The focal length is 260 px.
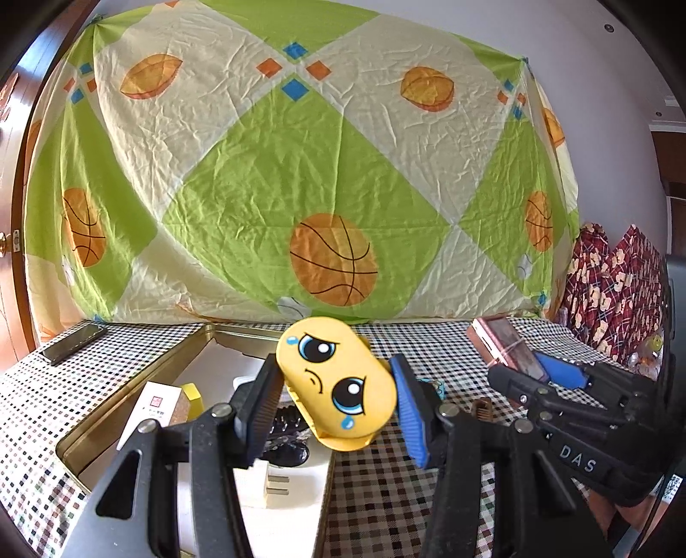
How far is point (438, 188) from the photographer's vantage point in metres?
0.443

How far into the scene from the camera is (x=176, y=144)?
1.080ft

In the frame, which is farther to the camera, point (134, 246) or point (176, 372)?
point (134, 246)

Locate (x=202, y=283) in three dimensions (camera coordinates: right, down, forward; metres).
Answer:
(-0.237, -0.018, 0.426)

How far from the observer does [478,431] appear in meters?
0.062

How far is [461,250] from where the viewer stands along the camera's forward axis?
0.482 m

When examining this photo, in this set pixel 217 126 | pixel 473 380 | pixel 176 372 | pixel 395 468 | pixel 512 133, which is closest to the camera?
pixel 395 468

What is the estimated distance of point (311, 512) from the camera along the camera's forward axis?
0.134 meters

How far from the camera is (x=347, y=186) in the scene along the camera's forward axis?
41.1 cm

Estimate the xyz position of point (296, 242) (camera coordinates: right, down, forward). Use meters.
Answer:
(-0.064, -0.083, 0.419)

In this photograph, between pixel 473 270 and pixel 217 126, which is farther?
pixel 473 270

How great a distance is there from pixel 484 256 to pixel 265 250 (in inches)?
17.42

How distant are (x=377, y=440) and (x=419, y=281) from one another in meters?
0.331

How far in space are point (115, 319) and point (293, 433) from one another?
17.72 inches

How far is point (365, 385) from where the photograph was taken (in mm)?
101

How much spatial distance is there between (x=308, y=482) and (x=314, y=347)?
130 millimetres

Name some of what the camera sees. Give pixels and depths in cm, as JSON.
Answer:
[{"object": "tin", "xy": [129, 397], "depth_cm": 16.9}, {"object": "yellow case", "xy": [335, 389], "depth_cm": 10.0}]

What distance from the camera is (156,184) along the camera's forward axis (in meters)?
0.344
